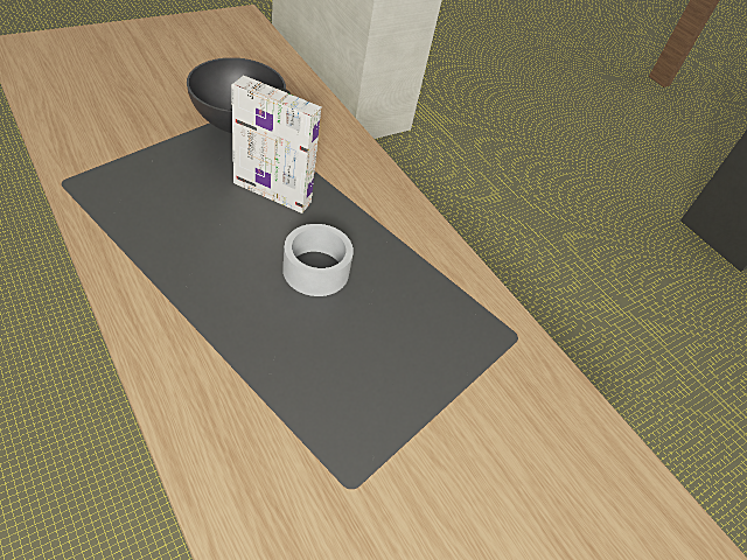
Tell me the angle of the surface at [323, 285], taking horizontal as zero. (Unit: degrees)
90°
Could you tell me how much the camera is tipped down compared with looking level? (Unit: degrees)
48°
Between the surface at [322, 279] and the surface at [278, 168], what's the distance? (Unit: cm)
20.2 cm
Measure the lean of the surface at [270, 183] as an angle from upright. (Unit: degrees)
0°
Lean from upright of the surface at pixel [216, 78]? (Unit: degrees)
25°
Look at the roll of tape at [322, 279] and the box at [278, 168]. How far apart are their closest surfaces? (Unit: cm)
7.2 cm
